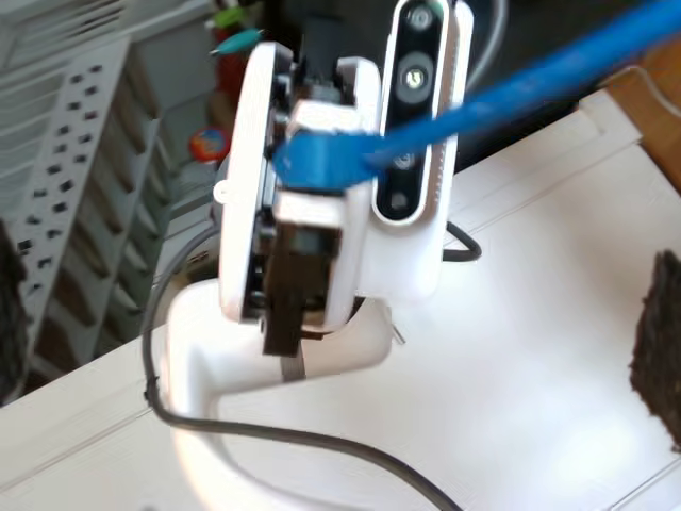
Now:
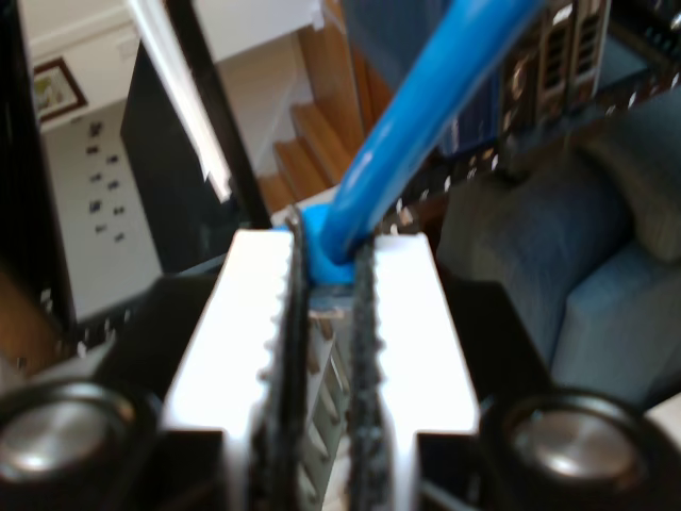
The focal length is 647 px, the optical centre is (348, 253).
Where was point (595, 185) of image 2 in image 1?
out of view
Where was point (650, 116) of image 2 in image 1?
out of view
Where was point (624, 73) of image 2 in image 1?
out of view
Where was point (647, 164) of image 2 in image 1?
out of view
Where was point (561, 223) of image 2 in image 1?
out of view
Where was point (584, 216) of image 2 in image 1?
out of view
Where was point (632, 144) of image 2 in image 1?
out of view
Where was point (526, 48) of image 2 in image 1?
out of view
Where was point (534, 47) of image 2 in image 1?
out of view
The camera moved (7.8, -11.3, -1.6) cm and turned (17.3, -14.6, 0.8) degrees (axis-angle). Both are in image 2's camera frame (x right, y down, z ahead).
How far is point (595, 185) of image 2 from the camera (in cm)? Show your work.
Same point in image 1: out of view, so can't triangulate
Estimated depth ≈ 109.9 cm
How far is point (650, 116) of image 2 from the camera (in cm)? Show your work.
Same point in image 1: out of view, so can't triangulate
Estimated depth ≈ 109.8 cm
